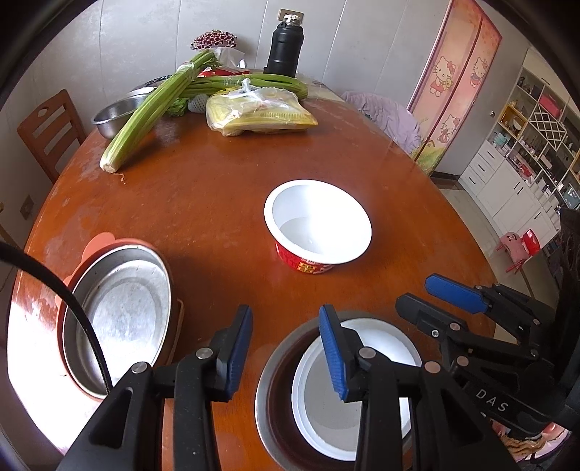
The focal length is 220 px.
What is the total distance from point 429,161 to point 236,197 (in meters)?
2.41

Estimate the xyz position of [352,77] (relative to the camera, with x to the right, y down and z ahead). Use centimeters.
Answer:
(38.2, -104.2, 97.4)

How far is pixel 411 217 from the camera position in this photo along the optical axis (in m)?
0.33

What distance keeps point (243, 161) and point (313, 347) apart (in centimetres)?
29.8

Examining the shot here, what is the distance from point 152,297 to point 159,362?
0.06m

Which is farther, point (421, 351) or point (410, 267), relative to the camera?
point (410, 267)

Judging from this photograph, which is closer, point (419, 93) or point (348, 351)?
point (348, 351)

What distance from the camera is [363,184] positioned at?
354mm

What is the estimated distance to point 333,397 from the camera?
160mm

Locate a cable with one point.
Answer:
(65,300)

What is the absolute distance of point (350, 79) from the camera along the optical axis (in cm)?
98.3

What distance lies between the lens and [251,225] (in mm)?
260

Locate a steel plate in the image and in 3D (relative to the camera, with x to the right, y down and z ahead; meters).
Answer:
(123, 311), at (-0.146, 0.052, 0.153)

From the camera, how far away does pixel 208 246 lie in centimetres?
23.4

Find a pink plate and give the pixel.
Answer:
[98,240]

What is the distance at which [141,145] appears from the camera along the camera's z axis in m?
0.33

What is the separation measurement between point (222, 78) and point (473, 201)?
328.5 centimetres

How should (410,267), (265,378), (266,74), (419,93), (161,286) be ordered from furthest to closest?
(419,93) > (266,74) > (410,267) > (161,286) > (265,378)

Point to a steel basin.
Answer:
[115,115]

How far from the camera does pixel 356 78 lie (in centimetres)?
98.4

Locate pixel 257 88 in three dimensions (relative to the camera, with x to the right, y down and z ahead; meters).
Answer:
(-0.067, -0.369, 0.395)

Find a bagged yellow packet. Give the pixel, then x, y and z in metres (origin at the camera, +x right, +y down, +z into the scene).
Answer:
(258,114), at (-0.054, -0.257, 0.352)

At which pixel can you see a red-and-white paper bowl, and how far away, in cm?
(319, 228), 26.6 cm
